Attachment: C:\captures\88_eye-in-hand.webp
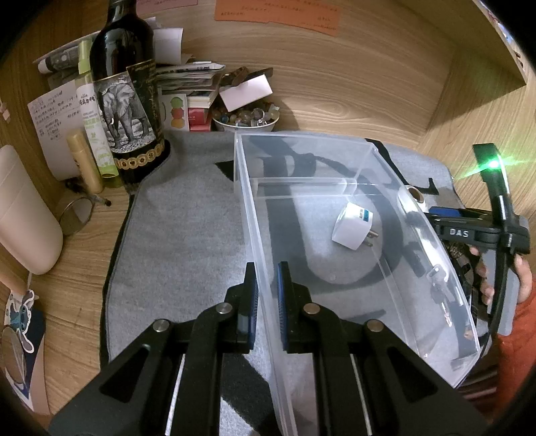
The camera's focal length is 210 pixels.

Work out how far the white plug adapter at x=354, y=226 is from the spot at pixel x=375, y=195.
5.9 centimeters
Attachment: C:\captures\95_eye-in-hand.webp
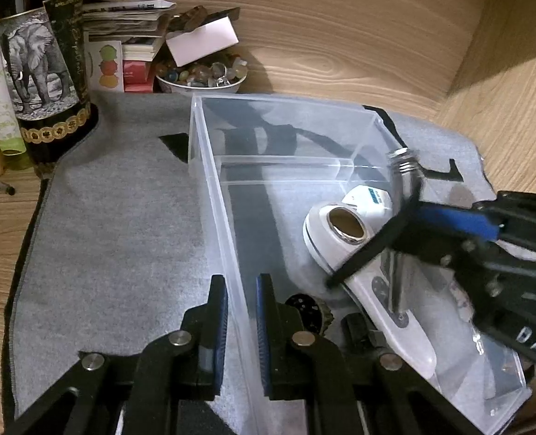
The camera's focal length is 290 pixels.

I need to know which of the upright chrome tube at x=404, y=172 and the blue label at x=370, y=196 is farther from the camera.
The blue label
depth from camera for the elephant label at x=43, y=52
11.9 centimeters
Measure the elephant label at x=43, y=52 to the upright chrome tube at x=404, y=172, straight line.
23.1 centimeters
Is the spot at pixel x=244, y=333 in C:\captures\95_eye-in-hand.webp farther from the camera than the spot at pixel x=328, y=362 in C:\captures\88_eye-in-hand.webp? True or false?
True
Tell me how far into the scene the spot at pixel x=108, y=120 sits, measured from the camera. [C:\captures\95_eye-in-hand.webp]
22.1 centimeters
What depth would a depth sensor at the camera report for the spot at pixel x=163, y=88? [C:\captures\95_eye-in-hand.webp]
27.0 centimeters
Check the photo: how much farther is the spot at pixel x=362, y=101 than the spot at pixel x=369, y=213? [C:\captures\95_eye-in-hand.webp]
23.3 centimeters
